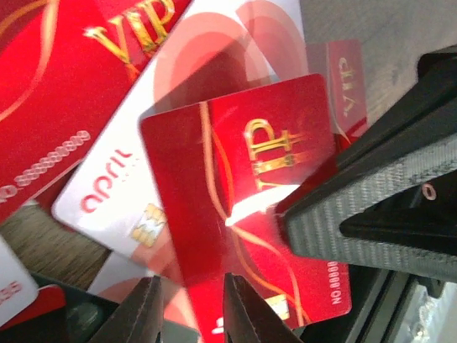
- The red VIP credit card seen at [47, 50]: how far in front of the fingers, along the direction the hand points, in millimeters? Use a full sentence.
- To be level with the red VIP credit card seen at [47, 50], the gripper must still advance 10 mm.
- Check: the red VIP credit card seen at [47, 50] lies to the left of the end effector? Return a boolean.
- true
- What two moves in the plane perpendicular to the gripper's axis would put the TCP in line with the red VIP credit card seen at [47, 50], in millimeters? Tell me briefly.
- Move 35 mm left and 66 mm up.
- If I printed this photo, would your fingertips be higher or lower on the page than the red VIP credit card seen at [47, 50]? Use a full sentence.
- The fingertips are lower in the photo.
